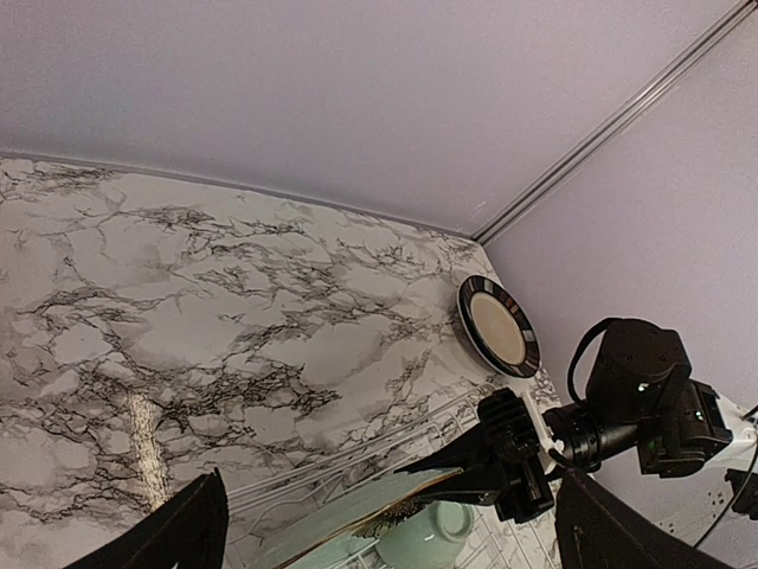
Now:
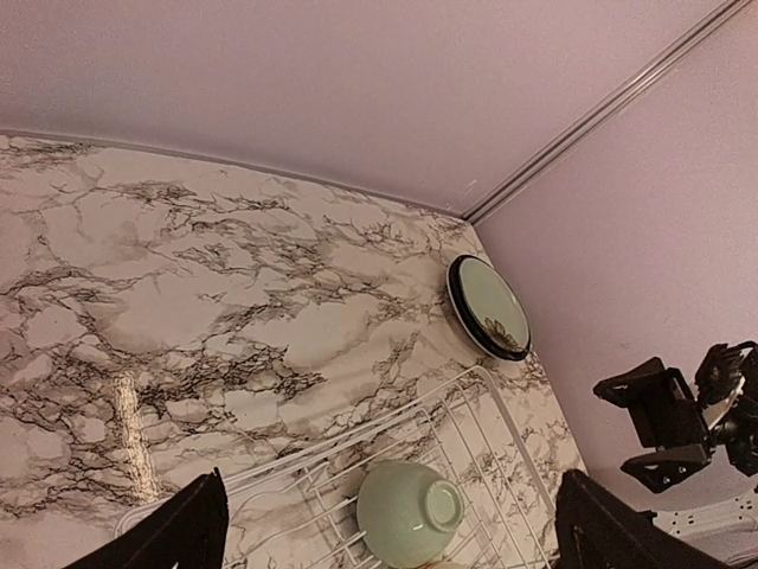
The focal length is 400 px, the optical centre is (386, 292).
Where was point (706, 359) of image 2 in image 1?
moved
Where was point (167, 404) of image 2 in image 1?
[189, 419]
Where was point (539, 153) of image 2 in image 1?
[546, 173]
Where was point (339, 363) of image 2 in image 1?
[353, 381]
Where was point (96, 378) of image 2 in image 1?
[121, 393]
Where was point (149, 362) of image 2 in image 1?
[172, 378]
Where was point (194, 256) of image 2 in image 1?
[214, 278]
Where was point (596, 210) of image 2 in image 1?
[602, 228]
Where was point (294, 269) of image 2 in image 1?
[309, 291]
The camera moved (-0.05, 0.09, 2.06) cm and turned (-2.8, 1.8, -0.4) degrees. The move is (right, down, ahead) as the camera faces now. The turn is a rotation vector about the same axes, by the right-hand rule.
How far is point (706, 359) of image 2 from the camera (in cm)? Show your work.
Same point in image 1: it moved, so can't triangulate
Depth by eye ≈ 26.7 cm
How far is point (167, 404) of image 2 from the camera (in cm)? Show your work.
Same point in image 1: (189, 419)
Lens distortion: too large to triangulate
Depth by eye ≈ 30.9 cm
